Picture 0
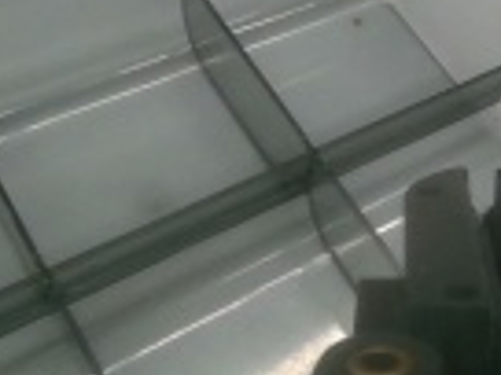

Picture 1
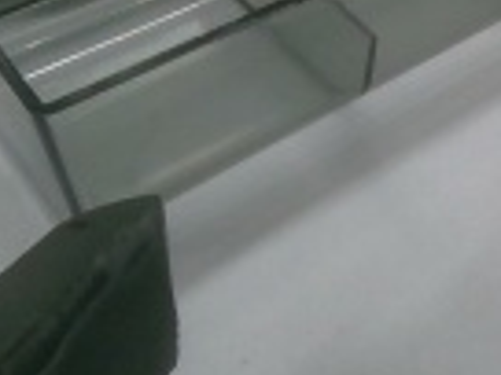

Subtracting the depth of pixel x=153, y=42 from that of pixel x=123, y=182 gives -0.042 metres.
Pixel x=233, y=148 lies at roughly 0.153 metres from the camera.
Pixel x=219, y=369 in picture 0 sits 0.173 metres from the camera.
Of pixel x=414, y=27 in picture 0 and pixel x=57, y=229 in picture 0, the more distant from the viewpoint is pixel x=414, y=27 in picture 0.
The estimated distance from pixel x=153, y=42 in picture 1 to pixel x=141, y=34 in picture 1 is 0.003 metres.
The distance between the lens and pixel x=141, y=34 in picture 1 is 0.184 metres.
